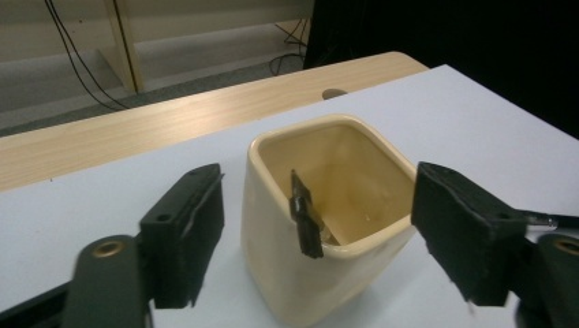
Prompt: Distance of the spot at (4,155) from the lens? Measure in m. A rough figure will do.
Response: 0.28

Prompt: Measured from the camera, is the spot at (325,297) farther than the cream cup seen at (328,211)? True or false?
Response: False.

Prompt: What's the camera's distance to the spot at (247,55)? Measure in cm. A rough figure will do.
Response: 175

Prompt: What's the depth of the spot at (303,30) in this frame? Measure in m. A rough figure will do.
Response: 1.87

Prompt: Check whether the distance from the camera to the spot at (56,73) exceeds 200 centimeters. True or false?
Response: False.

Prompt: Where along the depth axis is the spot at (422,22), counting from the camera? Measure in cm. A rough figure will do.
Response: 104

